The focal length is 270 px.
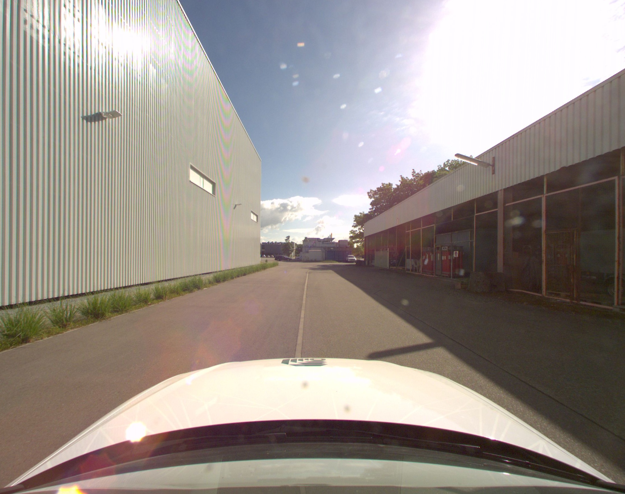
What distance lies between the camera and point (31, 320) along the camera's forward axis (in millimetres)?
4193

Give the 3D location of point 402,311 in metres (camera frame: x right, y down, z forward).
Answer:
(2.33, 1.67, 7.14)

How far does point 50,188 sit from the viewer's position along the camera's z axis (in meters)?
7.02

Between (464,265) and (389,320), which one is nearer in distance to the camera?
(389,320)

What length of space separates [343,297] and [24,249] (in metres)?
9.02

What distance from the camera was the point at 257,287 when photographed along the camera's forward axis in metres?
12.2

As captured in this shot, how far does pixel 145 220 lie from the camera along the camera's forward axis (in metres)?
11.2

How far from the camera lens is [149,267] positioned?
37.4ft

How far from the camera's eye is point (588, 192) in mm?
14669

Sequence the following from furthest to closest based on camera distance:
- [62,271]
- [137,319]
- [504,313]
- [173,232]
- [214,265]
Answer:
[214,265] > [173,232] > [62,271] > [504,313] > [137,319]

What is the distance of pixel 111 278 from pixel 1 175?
429cm

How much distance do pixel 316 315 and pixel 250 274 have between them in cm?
1400

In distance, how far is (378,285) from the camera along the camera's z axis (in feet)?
42.9

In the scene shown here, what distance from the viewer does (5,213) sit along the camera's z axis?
5917 mm

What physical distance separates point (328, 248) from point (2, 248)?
6088 cm

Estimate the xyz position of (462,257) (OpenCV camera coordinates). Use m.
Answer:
(8.68, 0.61, 16.17)

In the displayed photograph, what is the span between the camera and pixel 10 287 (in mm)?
5960

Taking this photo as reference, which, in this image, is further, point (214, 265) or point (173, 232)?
point (214, 265)

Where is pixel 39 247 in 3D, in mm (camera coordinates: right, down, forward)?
(-7061, 2, 6655)

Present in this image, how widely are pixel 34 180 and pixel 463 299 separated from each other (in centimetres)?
1254

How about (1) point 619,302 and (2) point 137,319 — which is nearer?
(2) point 137,319

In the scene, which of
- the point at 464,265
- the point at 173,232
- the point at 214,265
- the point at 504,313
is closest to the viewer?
the point at 504,313

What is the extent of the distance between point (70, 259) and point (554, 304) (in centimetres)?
1376
